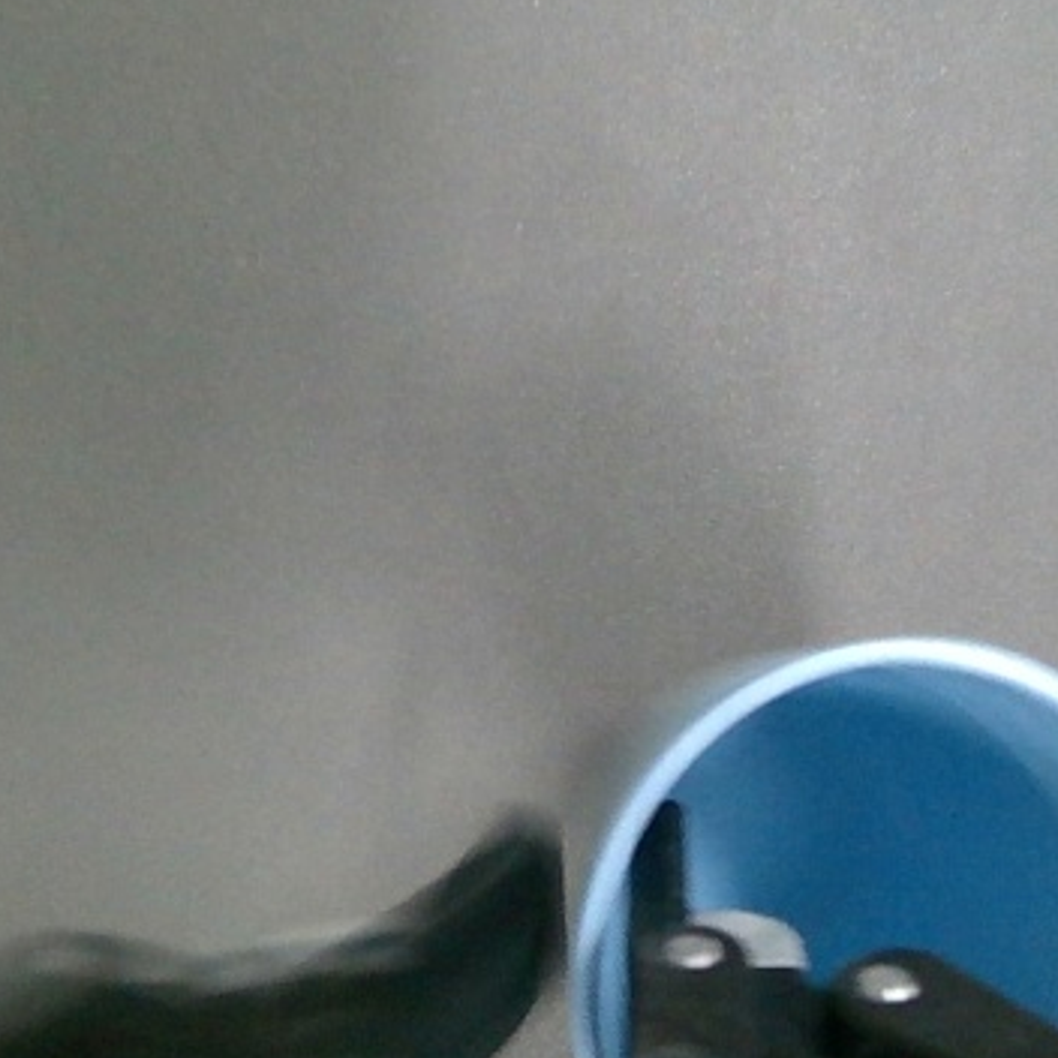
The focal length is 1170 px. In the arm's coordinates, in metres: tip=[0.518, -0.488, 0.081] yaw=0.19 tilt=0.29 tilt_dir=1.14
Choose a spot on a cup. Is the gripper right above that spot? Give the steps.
Cup: at (939, 798)
Going straight down, the gripper lands at: (591, 922)
Error right in the picture ≈ 0.070 m
Error up in the picture ≈ 0.010 m
Picture right, in the arm's axes = (cos(yaw), sin(yaw)) = (cos(0.19), sin(0.19)) = (0.982, 0.189)
Picture up, in the arm's axes = (-sin(yaw), cos(yaw)) = (-0.189, 0.982)
Move = error right × picture right + error up × picture up = 0.070 × (0.982, 0.189) + 0.010 × (-0.189, 0.982) = (0.067, 0.023) m
Goal = tip + move = (0.518, -0.488) + (0.067, 0.023) = (0.585, -0.465) m
Distance to move = √(0.067² + 0.023²) = 0.071 m
Lined up (within 0.02 m)? 0.071 ≥ 0.02, so no
